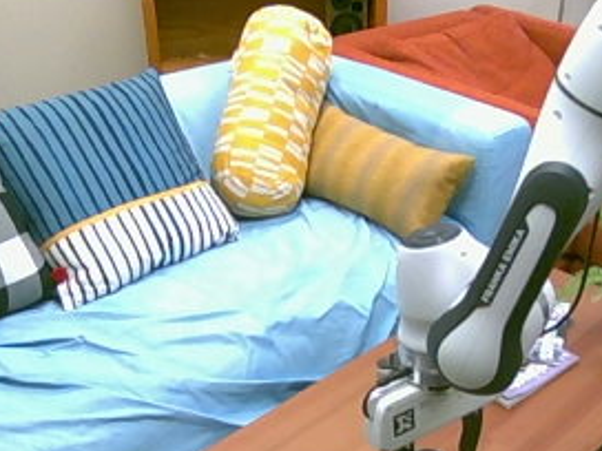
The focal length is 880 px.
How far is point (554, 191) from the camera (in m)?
0.778
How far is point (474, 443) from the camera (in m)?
1.140
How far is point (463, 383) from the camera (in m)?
0.882
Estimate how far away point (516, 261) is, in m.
0.815
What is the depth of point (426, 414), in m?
1.052
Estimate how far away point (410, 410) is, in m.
1.037
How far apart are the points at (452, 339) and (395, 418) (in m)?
0.186
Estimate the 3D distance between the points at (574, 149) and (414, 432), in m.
0.409
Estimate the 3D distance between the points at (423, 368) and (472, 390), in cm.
13.1
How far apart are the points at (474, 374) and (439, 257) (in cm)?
14.4
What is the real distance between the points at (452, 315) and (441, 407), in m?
0.220
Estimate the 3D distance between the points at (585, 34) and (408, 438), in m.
0.498
